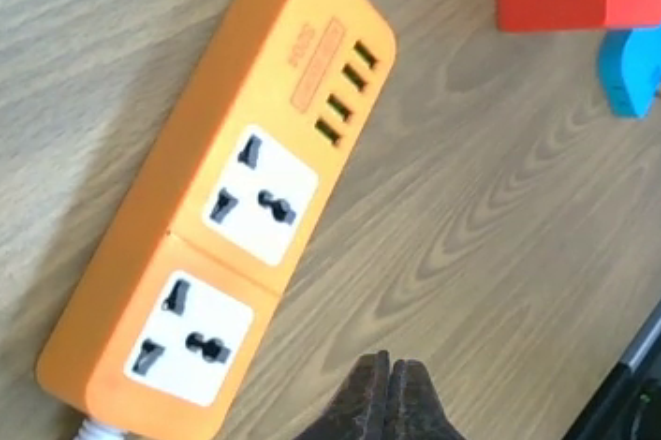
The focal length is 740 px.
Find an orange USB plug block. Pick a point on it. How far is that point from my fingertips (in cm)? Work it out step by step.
Where the fingertips would meet: pixel (392, 369), depth ≈ 14.9 cm
Orange USB plug block: pixel (156, 339), depth ≈ 21.1 cm
Ahead = object depth - fingertip depth = 21.1 - 14.9 = 6.2 cm
Right of the fingertips ≈ -7.0 cm
Down from the fingertips ≈ -0.2 cm
Total distance = √(ahead² + right² + down²) = √(6.2² + (-7.0)² + (-0.2)²) = 9.4 cm
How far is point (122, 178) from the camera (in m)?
0.226
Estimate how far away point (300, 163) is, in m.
0.237
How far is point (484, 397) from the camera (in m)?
0.403
